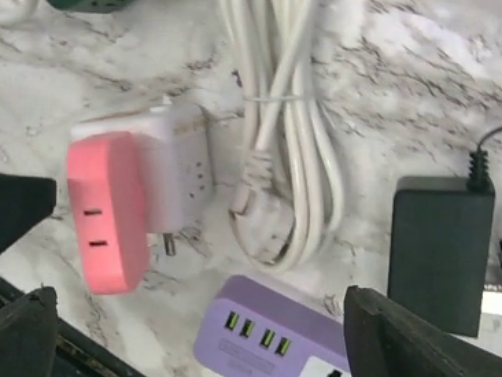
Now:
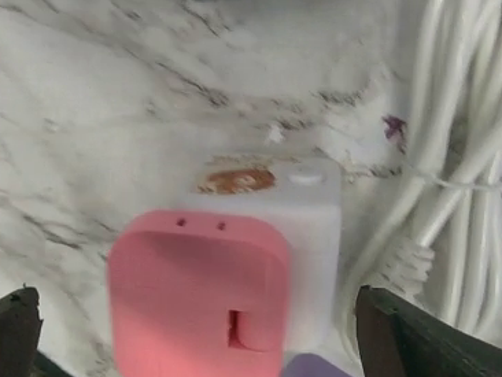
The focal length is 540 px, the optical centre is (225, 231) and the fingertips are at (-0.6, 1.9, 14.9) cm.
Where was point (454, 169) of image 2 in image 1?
[270, 90]
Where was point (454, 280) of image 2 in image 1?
[296, 175]
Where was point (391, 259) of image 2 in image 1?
[244, 166]
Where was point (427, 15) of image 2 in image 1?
out of view
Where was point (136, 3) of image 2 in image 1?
[63, 34]
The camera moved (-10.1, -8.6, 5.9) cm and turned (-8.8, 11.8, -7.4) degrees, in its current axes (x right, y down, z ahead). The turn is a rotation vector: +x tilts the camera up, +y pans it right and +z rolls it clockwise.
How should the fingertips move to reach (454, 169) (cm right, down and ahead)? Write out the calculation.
Same point in image 1: (270, 90)
Lens distortion: small
Without the rotation = (270, 90) rotated by (8.8, -11.8, 7.4) degrees = (182, -3)
Parallax in x = 182 - 454 = -272 px
Pixels from centre = 182 - 225 = -43 px
Depth = (focal length · move right - pixels from centre · move ahead) / parallax = (540 · (-10.1) - (-43) · 5.9) / (-272) = (-5454 - (-253.7)) / (-272) = -5200.3 / (-272) = 19.1 cm
Right of the camera = (x - centre x) · depth / focal length = (454 - 225) · 19.1 / 540 = 8.1 cm
Down from the camera = (y - centre y) · depth / focal length = (169 - 231) · 19.1 / 540 = -2.2 cm
Offset = (right, down, depth) - fingertips = (8.1, -2.2, 19.1) - (-0.6, 1.9, 14.9) = (8.7, -4.1, 4.2) cm
Between the fingers? no
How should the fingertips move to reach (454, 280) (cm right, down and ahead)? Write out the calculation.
Same point in image 1: (296, 175)
Lens distortion: small
Without the rotation = (296, 175) rotated by (8.8, -11.8, 7.4) degrees = (197, 92)
Parallax in x = 197 - 454 = -257 px
Pixels from centre = 197 - 225 = -28 px
Depth = (focal length · move right - pixels from centre · move ahead) / parallax = (540 · (-10.1) - (-28) · 5.9) / (-257) = (-5454 - (-165.2)) / (-257) = -5288.8 / (-257) = 20.6 cm
Right of the camera = (x - centre x) · depth / focal length = (454 - 225) · 20.6 / 540 = 8.7 cm
Down from the camera = (y - centre y) · depth / focal length = (280 - 231) · 20.6 / 540 = 1.9 cm
Offset = (right, down, depth) - fingertips = (8.7, 1.9, 20.6) - (-0.6, 1.9, 14.9) = (9.3, 0.0, 5.7) cm
Between the fingers? no
